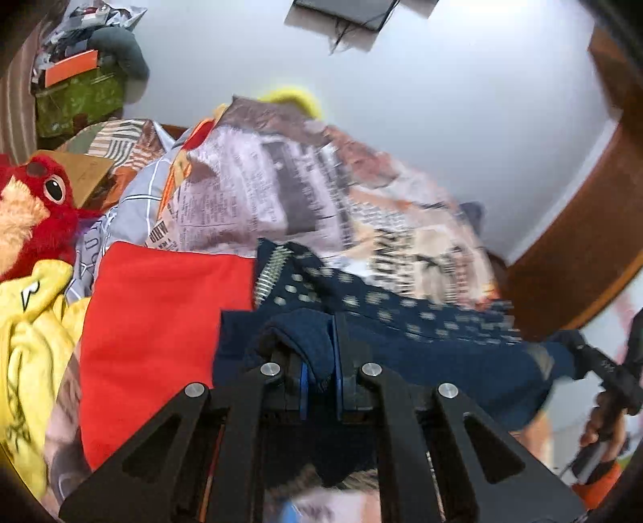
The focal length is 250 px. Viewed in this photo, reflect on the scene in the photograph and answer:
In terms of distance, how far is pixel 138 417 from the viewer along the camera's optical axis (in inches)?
4.88

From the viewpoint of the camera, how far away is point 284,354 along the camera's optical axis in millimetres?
88

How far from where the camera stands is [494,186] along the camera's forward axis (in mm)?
1311

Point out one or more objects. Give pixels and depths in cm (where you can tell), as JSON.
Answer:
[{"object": "blue sweater", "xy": [421, 342]}, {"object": "red garment", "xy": [161, 322], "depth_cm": 18.2}]

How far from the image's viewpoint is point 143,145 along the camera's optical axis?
521 millimetres

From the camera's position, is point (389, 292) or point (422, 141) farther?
point (422, 141)

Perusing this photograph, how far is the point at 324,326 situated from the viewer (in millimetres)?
101

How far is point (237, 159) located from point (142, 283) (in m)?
0.214

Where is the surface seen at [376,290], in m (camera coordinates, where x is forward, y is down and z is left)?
(0.262, 0.033, -0.058)

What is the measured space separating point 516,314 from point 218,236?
2.211 meters

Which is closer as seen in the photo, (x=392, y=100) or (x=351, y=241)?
(x=351, y=241)

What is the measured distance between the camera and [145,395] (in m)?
0.139

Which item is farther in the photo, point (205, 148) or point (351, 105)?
point (351, 105)

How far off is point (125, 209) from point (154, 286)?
0.167 m

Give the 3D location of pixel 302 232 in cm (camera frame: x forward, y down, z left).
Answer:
(37.0, -4.1, 3.0)

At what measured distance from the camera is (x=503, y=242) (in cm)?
169.2

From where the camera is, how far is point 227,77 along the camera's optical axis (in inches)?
35.36

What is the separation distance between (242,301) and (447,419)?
209mm
